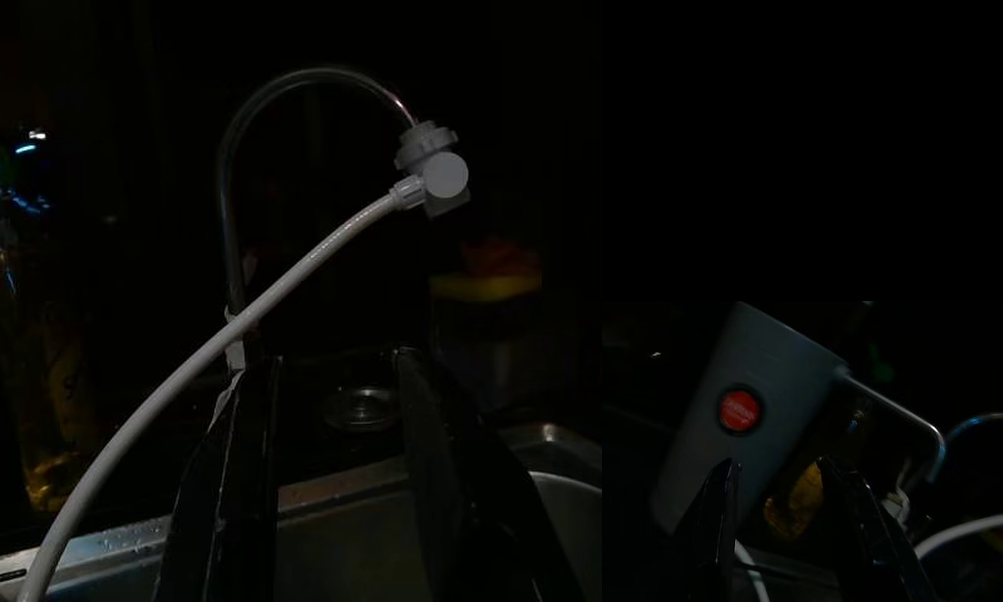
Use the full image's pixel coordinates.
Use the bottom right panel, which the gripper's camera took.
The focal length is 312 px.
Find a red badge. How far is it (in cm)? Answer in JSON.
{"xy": [741, 408], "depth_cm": 25.7}
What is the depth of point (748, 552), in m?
0.378
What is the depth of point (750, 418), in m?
0.259
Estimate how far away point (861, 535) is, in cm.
7.0
